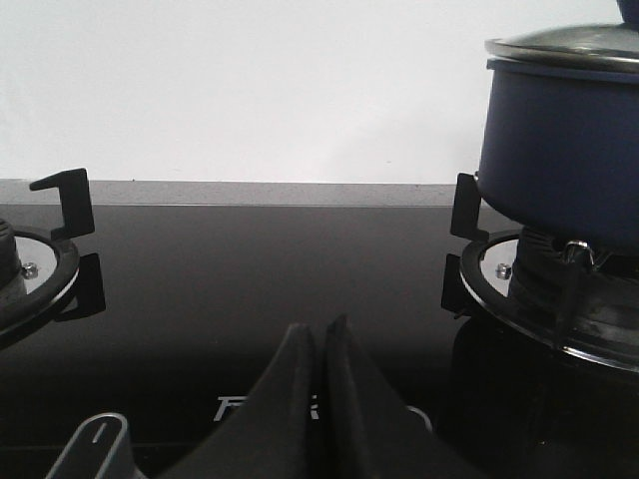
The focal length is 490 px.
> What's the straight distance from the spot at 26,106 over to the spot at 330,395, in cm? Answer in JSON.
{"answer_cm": 54.9}
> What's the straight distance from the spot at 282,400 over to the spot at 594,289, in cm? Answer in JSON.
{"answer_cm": 24.4}
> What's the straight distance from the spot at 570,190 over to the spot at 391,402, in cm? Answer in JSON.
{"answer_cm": 20.7}
